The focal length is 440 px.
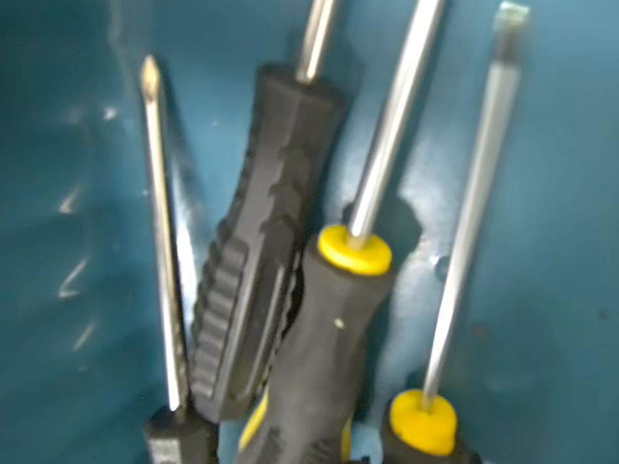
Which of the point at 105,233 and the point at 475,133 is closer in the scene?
the point at 475,133

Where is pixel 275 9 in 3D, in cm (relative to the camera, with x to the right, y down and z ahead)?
(-0.5, -3.8, 8.3)

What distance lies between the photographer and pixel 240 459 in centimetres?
10.2

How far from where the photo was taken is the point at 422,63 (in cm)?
7.2

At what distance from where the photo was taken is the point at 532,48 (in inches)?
2.63

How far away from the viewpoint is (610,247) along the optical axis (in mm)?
71

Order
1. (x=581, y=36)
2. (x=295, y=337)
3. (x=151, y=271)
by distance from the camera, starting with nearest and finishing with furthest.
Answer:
(x=581, y=36), (x=295, y=337), (x=151, y=271)

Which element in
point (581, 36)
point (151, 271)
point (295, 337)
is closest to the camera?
point (581, 36)

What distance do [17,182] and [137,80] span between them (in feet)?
0.091

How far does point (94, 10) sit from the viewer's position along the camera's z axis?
9.1 centimetres

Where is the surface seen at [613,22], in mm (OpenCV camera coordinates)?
(48, -31, 60)

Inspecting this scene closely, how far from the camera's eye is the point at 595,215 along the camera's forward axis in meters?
0.070

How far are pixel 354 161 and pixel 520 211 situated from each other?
34 mm

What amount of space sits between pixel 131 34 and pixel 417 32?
0.188ft

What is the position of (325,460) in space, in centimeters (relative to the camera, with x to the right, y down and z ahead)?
(0.4, 4.3, 9.0)

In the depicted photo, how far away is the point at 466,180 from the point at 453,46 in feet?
0.074

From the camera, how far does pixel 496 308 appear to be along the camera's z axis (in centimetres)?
8.4

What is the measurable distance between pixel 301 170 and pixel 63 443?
0.258 ft

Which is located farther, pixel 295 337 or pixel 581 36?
pixel 295 337

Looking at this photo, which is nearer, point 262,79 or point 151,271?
point 262,79

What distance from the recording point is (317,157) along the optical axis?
0.083 meters

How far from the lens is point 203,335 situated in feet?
0.312

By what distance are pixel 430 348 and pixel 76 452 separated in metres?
0.083
